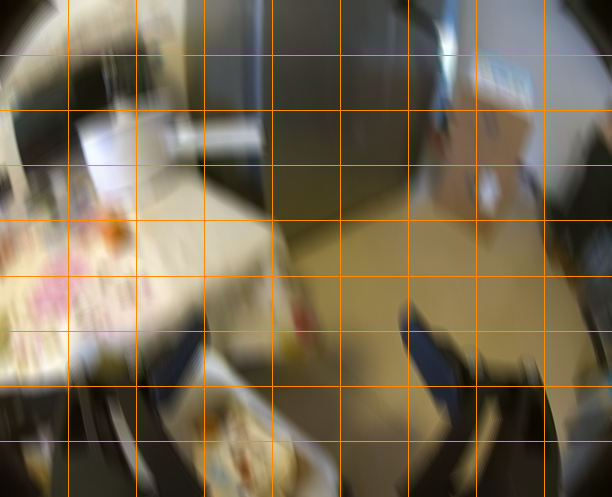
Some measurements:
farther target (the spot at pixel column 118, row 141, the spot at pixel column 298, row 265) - the spot at pixel column 298, row 265
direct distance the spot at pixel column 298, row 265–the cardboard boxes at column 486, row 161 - 32.5 inches
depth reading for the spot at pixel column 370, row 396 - 16.2 inches
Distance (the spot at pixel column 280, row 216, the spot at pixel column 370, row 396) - 18.3 inches
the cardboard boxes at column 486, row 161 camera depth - 26.4 inches
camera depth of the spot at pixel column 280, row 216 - 22.6 inches
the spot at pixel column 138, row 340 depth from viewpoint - 7.2 inches
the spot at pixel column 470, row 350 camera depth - 18.5 inches
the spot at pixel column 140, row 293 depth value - 8.6 inches
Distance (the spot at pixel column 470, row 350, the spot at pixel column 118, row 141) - 35.9 inches
